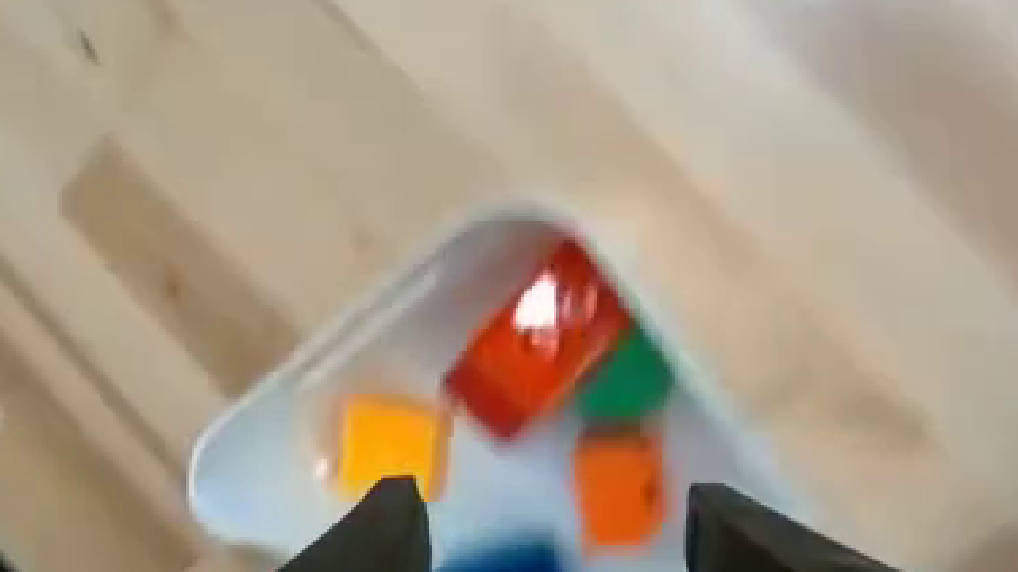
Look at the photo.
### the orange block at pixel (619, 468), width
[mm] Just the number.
26

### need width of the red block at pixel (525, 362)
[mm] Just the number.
32

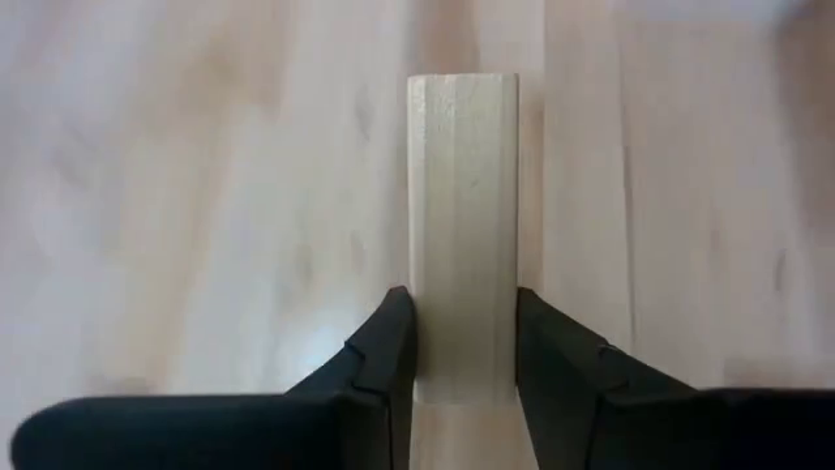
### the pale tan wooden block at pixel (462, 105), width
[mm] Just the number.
24

